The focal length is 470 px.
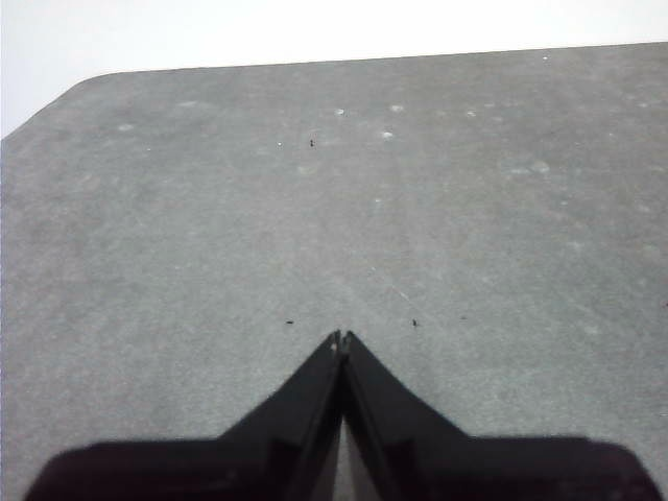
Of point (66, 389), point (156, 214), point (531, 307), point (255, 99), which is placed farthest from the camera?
point (255, 99)

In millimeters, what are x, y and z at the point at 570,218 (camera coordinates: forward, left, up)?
(348, -167, 24)

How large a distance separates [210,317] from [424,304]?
129mm

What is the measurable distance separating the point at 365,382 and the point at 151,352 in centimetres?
20.4

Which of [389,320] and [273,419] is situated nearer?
[273,419]

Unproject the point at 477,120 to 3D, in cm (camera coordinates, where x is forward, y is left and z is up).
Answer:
(49.9, -14.2, 13.8)

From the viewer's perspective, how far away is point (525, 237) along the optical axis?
0.333 m

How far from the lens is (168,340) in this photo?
27.3cm

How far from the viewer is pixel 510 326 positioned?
26.8cm

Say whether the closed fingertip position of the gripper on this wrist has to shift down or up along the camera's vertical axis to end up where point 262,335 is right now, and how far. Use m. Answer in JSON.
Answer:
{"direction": "down", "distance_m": 0.022}

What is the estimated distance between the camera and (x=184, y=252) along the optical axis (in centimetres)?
34.0

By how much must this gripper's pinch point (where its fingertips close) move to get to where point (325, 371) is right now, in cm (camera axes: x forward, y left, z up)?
(-2.8, 0.4, 0.0)

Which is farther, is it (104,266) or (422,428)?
(104,266)

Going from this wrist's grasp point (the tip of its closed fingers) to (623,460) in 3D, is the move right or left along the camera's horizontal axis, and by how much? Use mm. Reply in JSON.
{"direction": "right", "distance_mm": 32}

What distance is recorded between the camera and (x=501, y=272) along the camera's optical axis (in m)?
0.305

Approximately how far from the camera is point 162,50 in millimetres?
667

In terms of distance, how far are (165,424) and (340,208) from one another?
0.206 metres

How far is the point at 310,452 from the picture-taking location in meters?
0.083

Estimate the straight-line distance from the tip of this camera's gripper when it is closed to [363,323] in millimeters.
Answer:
144

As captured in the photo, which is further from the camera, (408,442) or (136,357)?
(136,357)

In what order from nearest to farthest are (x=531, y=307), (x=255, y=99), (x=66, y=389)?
(x=66, y=389)
(x=531, y=307)
(x=255, y=99)

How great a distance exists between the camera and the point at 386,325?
274mm

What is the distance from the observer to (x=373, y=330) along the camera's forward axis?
0.888 feet

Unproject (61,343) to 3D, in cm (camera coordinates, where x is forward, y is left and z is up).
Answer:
(27.5, 16.2, -5.4)

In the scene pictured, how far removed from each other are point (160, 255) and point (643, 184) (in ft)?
1.238

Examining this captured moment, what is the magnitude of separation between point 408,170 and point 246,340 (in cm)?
22.5

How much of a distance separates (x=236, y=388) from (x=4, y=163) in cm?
39.8
